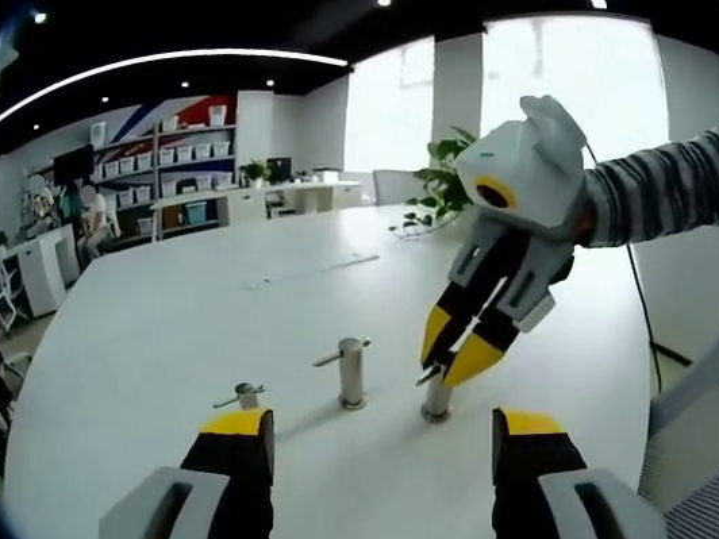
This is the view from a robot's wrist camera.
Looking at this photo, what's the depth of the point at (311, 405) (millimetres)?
~232 mm

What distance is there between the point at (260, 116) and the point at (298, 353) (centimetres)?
~577.3 cm

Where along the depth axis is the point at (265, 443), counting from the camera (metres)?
~0.081 m

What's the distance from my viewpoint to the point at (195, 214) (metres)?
~4.051 m

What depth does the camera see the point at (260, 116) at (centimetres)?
~479.2 cm

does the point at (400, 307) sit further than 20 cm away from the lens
yep

